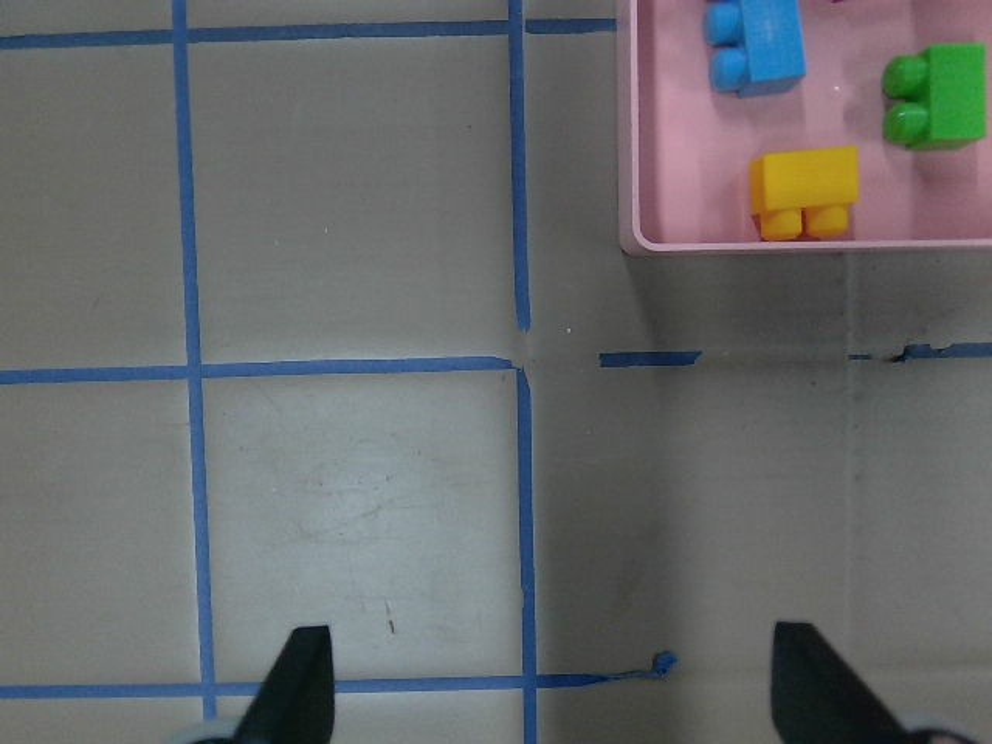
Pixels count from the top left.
Operator: How close are the fingertips to the yellow block at 803,189, distance-wise? I need it in cm. No need to be exact. Don't use digits.
Robot: Forty-one centimetres.
